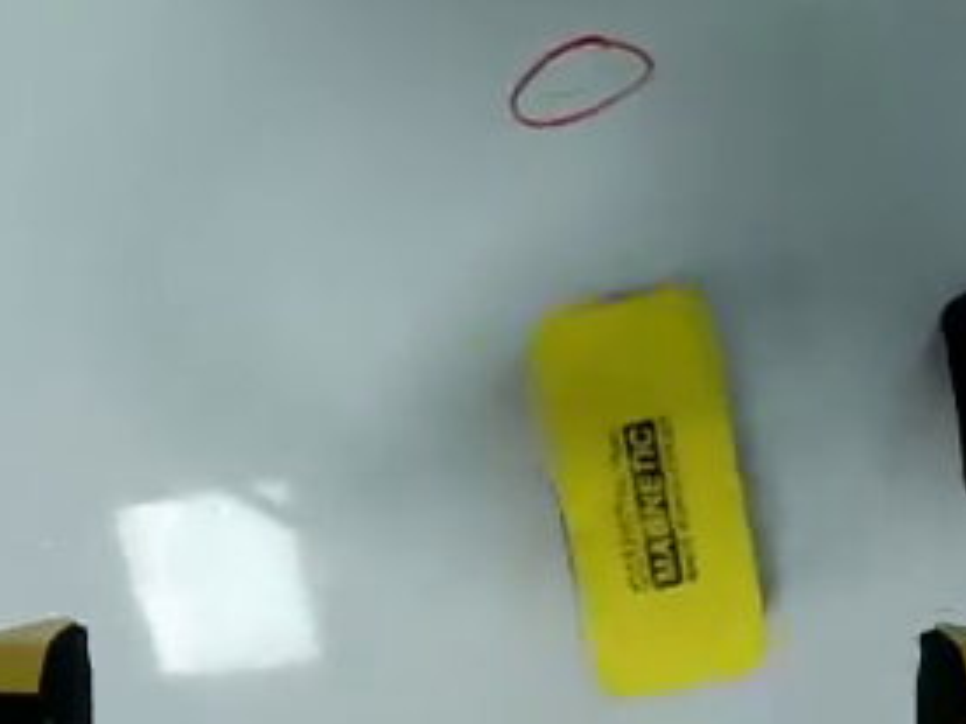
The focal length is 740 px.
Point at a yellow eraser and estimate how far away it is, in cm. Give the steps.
Location: (631, 389)
Opposite edges: (566, 510), (738, 474)
Size in pixels = sqrt((738 - 566)^2 + (510 - 474)^2) = 176 px
Real size ≈ 4.7 cm
Distance = focal length * real size / size in pixels = 740 * 4.7 / 176 = 19.8 cm
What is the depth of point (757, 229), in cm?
22.1
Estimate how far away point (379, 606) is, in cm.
21.1
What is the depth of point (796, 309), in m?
0.219
